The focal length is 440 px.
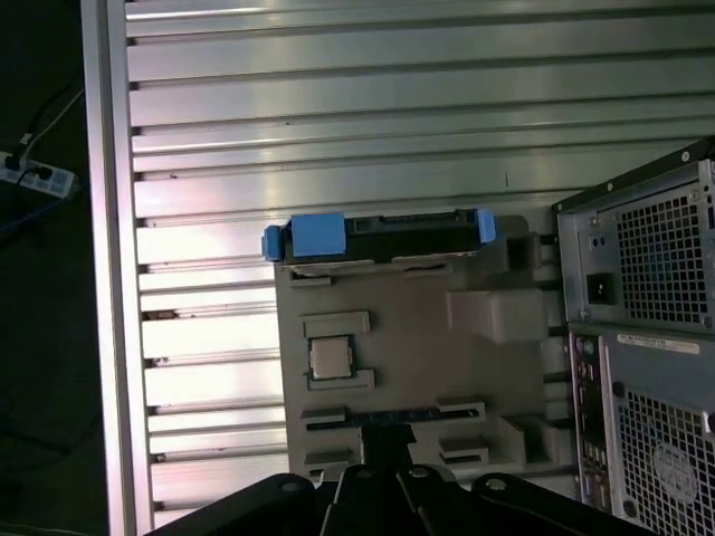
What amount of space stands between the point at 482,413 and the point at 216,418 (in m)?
0.219

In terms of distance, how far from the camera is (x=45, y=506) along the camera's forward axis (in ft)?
3.835

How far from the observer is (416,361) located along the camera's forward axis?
369mm

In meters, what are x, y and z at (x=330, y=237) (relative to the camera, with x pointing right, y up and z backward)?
(-0.013, 0.018, -0.219)

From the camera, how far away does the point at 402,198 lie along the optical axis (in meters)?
0.382

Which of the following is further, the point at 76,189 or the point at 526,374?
the point at 76,189

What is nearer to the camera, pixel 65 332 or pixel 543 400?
pixel 543 400

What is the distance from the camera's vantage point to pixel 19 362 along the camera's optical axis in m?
1.175

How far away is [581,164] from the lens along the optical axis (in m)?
0.387

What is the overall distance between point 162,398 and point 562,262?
14.05 inches

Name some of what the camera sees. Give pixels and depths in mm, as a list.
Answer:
- holder [423,336]: 370 mm
- chip [330,356]: 358 mm
- disk [380,229]: 224 mm

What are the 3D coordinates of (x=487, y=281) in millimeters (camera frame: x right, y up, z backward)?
(112, -6, -375)

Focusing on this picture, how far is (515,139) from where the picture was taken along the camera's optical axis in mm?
387

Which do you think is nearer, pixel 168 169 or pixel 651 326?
pixel 651 326

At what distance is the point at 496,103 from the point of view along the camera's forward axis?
0.388 meters

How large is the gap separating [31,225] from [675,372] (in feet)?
4.685

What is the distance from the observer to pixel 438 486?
0.108 m

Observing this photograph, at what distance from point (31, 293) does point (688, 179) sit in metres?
1.419
